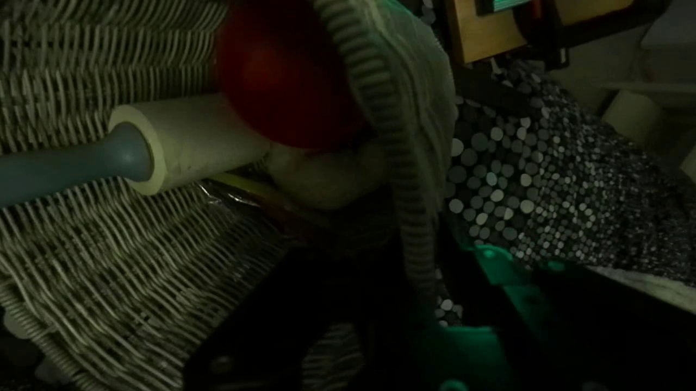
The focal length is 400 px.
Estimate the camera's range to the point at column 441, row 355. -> Seen from the camera, the point at column 441, row 355 lies at a depth of 3.1 in.
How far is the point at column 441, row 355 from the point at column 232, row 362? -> The real-world distance between the point at column 441, row 355 and the point at column 232, row 362 is approximately 1.7 in.
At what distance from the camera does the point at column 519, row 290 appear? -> The range from the camera to the point at column 519, row 290 is 4.0 in.
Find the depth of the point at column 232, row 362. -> Measured from the camera, the point at column 232, row 362 is 3.3 in away.
